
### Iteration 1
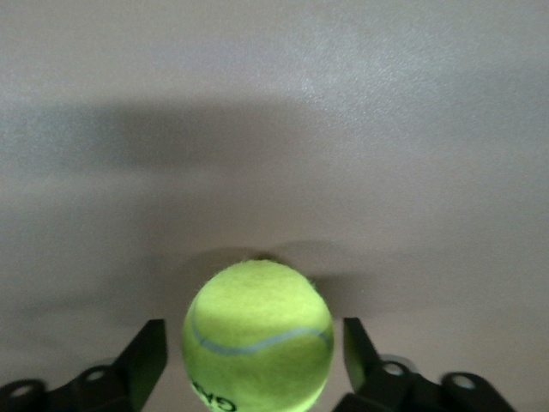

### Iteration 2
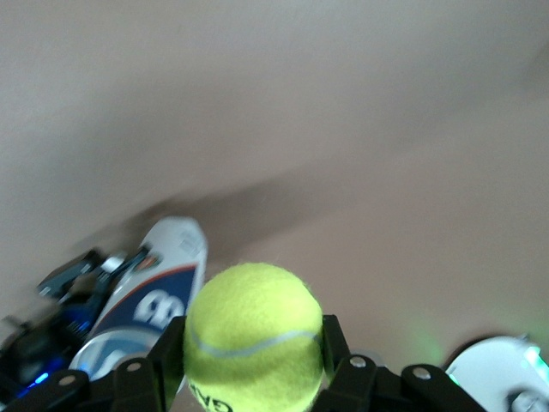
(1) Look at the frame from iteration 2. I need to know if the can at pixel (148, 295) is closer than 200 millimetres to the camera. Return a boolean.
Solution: false
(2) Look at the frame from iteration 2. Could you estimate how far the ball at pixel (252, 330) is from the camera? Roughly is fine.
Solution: 127 millimetres
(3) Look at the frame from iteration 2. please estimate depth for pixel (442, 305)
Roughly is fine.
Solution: 540 millimetres
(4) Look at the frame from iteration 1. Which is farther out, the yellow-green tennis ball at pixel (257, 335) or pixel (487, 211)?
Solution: pixel (487, 211)
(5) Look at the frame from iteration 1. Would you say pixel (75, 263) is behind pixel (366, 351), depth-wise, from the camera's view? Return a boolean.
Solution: true
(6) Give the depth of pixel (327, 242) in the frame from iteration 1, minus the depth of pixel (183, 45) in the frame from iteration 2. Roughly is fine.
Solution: -155 millimetres
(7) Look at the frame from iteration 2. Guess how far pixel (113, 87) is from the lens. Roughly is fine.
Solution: 336 millimetres
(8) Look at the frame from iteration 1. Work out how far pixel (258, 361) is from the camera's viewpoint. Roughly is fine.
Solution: 116 millimetres
